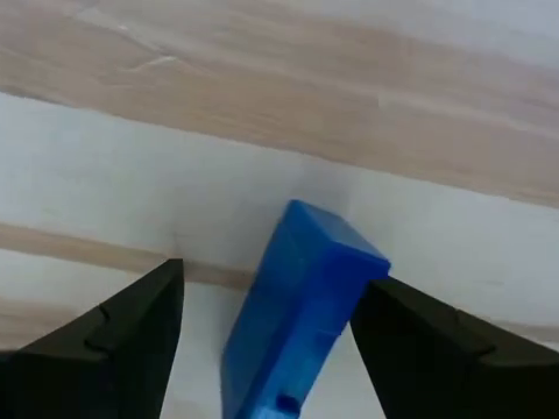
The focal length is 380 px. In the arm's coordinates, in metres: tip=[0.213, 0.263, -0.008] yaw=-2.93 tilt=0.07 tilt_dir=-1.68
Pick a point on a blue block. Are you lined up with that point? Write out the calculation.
Blue block: at (305, 304)
Spot straight below the gripper: (266, 275)
Offset right in the picture ≈ 0.007 m
Offset up in the picture ≈ 0.004 m
Picture right, in the arm's axes = (cos(yaw), sin(yaw)) = (cos(-2.93), sin(-2.93)) = (-0.978, -0.210)
Picture up, in the arm's axes = (-sin(yaw), cos(yaw)) = (0.210, -0.978)
Move = offset right · picture right + offset up · picture up = 0.007 · (-0.978, -0.210) + 0.004 · (0.210, -0.978) = (-0.006, -0.005) m
Goal = tip + move = (0.213, 0.263) + (-0.006, -0.005) = (0.207, 0.258) m
Length of the move = √((-0.006)² + (-0.005)²) = 0.008 m
Lined up (within 0.02 m)? 0.008 < 0.02, so yes
